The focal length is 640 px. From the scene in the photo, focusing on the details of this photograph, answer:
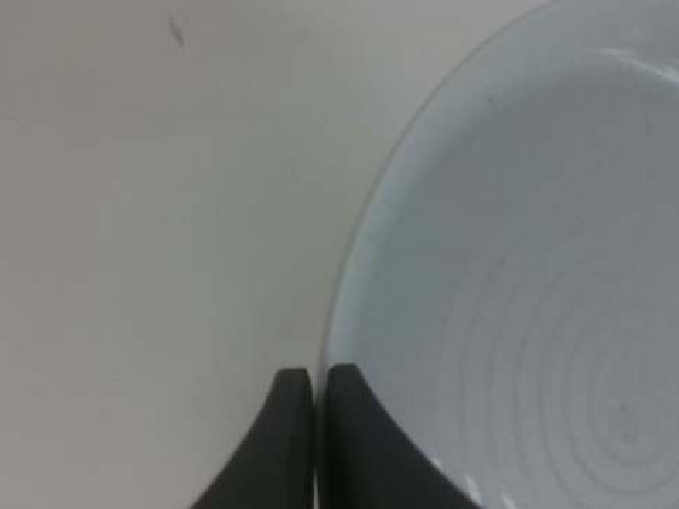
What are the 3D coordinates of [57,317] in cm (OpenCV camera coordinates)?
(-9.9, 2.2, 22.0)

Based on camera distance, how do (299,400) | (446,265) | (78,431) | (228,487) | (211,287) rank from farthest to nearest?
(211,287) > (78,431) > (446,265) > (299,400) > (228,487)

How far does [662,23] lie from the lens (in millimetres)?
148

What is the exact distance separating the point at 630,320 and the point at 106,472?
16.8 centimetres

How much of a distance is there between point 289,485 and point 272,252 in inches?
6.81

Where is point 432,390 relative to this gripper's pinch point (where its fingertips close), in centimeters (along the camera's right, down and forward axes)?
(2.2, 0.1, 2.2)

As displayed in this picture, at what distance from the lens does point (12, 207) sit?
0.22m

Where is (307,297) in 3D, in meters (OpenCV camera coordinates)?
(-0.012, 0.017, 0.247)

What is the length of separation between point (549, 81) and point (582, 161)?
0.064ft

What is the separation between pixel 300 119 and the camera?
263mm

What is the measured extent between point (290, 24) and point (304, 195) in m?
0.08

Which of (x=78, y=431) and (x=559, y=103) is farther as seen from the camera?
(x=78, y=431)

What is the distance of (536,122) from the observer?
14.4cm

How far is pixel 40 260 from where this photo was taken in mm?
223

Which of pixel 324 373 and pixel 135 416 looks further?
pixel 135 416

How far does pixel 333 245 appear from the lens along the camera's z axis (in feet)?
0.83

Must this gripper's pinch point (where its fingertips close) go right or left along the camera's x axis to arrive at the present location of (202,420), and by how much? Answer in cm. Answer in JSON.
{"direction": "left", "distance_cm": 4.7}

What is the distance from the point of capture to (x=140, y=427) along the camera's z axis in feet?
0.72

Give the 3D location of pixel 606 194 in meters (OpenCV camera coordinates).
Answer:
(0.061, -0.014, 0.149)

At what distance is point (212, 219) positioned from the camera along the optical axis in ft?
0.80

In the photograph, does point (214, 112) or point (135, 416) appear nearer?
point (135, 416)

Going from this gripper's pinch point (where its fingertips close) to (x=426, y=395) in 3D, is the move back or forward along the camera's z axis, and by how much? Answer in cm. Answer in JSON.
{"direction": "forward", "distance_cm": 2.1}

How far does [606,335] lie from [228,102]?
0.17 m

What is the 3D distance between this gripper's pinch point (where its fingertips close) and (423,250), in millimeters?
41

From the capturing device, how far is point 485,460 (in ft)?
0.47

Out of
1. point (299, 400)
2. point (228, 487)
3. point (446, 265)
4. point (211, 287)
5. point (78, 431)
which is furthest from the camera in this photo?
point (211, 287)

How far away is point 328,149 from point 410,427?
15.0 cm
